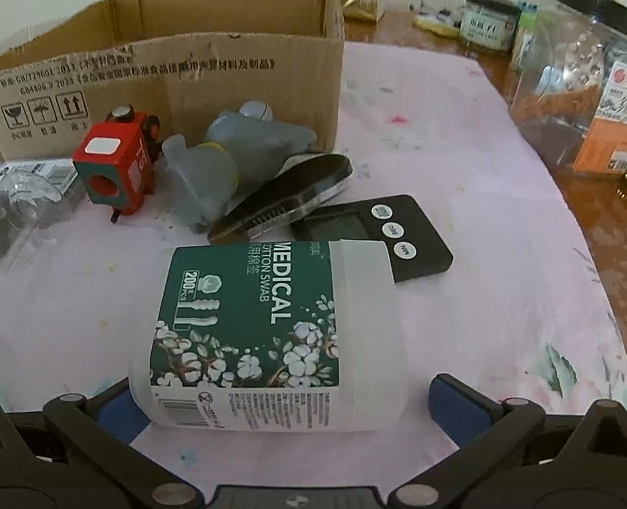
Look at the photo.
Say which is nearer to the lens: the spot at column 442, row 102 or the swab tub at column 272, row 337. Answer in a sentence. -> The swab tub at column 272, row 337 is closest.
What depth would a depth sensor at the camera report for the spot at column 157, row 80? Answer in a sentence. -> It's roughly 205 millimeters from the lens.
Find the distance between the spot at column 66, row 441 and the camera. Answer in a sentence. -> The camera is 66 millimeters from the spot at column 66, row 441.
Does the gap between the lens and the spot at column 227, row 338 exceed 59 millimeters? -> Yes
For this image, determine the depth of the spot at column 249, row 134. Tell me briefly. -> About 189 millimeters.
Can you tell how far the spot at column 558, row 315 is from the camera? Tell me briefly. -> Roughly 177 millimeters from the viewpoint.
